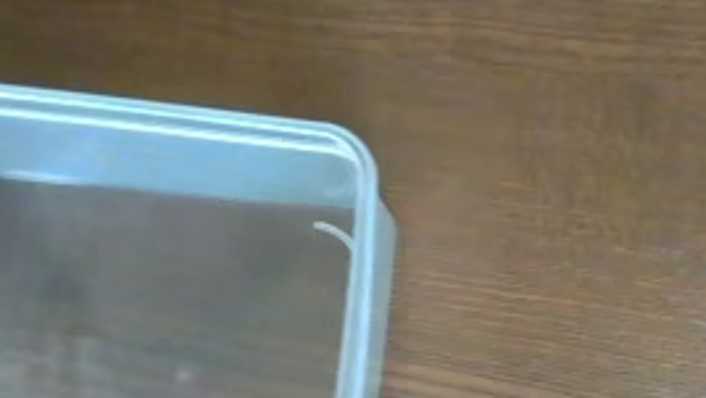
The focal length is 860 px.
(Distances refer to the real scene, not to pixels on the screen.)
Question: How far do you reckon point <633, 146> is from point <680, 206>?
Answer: About 0.033 meters.

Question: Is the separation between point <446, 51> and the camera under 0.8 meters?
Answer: Yes.

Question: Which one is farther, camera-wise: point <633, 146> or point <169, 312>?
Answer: Point <169, 312>, it's more distant.

